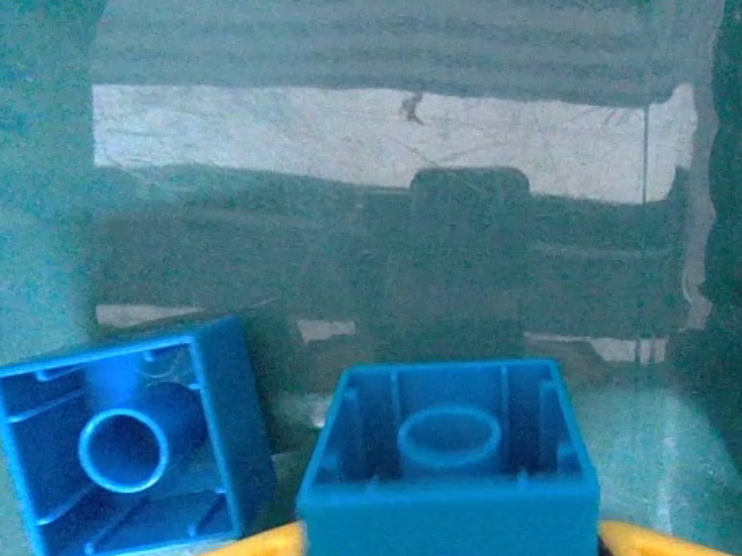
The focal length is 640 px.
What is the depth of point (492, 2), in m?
0.11
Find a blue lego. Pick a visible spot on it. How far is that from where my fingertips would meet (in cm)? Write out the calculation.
Where the fingertips would meet: at (461, 552), depth ≈ 9.3 cm
Blue lego: at (448, 498), depth ≈ 6.9 cm
Forward = object depth - fingertip depth = 6.9 - 9.3 = -2.4 cm
Right of the fingertips ≈ -0.2 cm
Down from the fingertips ≈ -1.5 cm
Straight-line distance = √(forward² + right² + down²) = √((-2.4)² + (-0.2)² + (-1.5)²) = 2.8 cm
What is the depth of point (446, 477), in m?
0.08
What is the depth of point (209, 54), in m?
0.11
